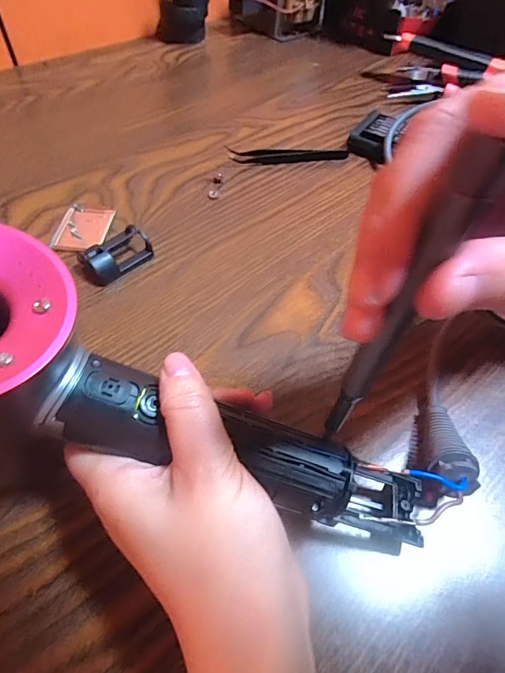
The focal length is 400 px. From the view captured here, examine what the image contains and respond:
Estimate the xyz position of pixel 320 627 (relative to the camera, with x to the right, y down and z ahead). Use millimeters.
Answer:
(29, 123, 170)

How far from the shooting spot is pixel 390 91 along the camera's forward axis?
1.489 feet

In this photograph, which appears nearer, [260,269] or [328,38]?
[260,269]

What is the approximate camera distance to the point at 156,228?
30.9 cm

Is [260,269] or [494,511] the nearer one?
[494,511]

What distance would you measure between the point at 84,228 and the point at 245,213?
12.5 cm

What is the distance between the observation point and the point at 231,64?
0.489m

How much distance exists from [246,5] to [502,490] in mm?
613

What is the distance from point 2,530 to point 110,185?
26.5cm

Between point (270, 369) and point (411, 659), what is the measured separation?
147mm

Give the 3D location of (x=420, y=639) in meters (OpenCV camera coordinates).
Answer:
(0.071, 0.128, 0.170)

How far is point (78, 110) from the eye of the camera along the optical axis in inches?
16.05

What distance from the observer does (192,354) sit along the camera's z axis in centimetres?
24.5

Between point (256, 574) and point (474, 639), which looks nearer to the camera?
point (256, 574)

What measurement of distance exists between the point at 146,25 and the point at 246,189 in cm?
37.3

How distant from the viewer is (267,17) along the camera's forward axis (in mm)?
530

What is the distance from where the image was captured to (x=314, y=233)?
0.319 meters

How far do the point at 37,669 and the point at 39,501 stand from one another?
64 millimetres

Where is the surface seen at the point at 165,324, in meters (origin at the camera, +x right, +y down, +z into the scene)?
(-0.056, -0.008, 0.258)

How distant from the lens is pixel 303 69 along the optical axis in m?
0.494

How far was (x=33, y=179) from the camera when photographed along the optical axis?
330mm

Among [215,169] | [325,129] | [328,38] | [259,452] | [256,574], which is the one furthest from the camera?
[328,38]

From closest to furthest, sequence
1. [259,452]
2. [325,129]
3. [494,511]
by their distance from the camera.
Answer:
1. [259,452]
2. [494,511]
3. [325,129]
